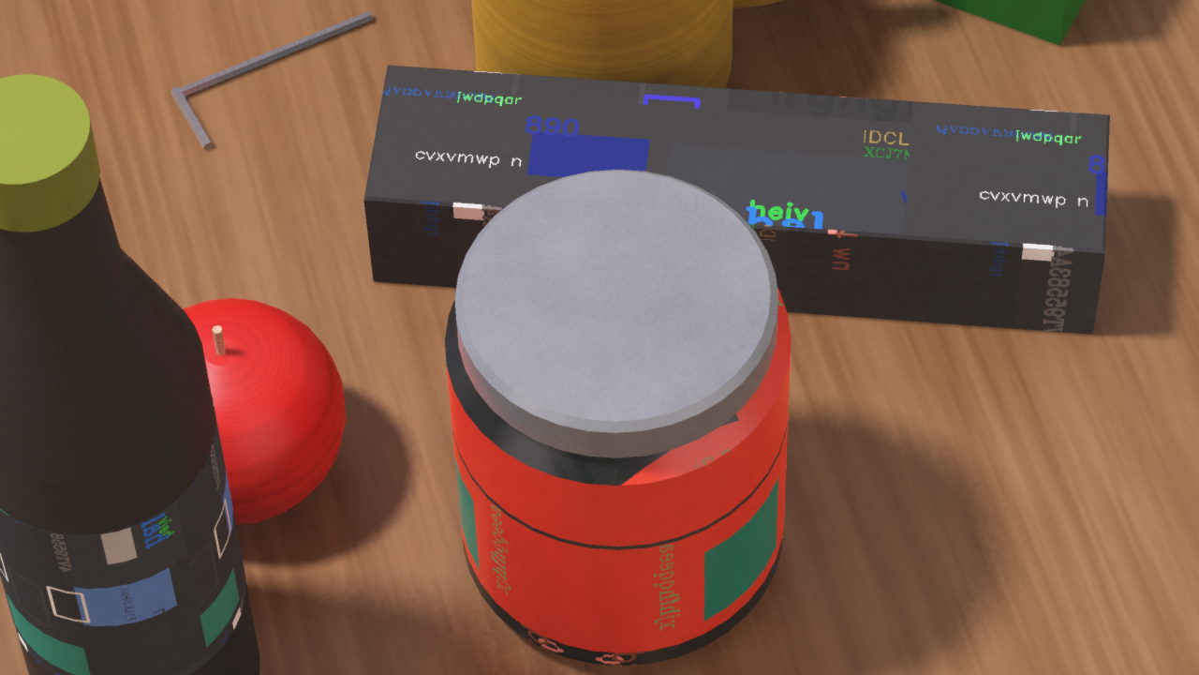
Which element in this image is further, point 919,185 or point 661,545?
point 919,185

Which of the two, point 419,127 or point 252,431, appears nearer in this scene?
point 252,431

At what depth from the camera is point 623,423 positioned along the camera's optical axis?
35.59 inches

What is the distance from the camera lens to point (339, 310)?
106.3 centimetres

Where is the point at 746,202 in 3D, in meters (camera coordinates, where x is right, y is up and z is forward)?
(0.040, 0.037, 1.033)

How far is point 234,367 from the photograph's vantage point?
0.985 m

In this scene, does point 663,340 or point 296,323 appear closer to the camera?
point 663,340

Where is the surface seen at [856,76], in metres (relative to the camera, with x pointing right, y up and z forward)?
(0.076, 0.077, 1.108)

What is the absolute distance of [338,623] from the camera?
1.004m

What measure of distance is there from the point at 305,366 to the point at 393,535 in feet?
0.189

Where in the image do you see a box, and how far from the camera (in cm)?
[788, 169], 103.9 cm

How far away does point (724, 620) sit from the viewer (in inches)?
38.86

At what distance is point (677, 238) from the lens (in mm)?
935

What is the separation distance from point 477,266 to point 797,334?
15.2cm

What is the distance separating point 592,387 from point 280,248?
19.3 cm

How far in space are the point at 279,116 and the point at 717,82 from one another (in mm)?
129

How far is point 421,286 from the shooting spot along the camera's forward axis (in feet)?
3.503

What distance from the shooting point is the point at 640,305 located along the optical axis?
0.923 meters
